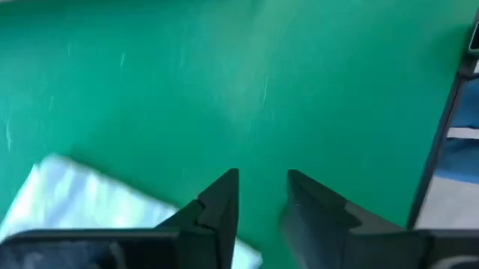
In the wrist camera image, does the gripper need to move up or down to point straight at the pale bag near column 71, row 201? Down.
Tell me the along-axis distance from the gripper's tips to the pale bag near column 71, row 201. 12.1 cm.
Which way to the pale bag near column 71, row 201 from the tool tip, left or right? Left.
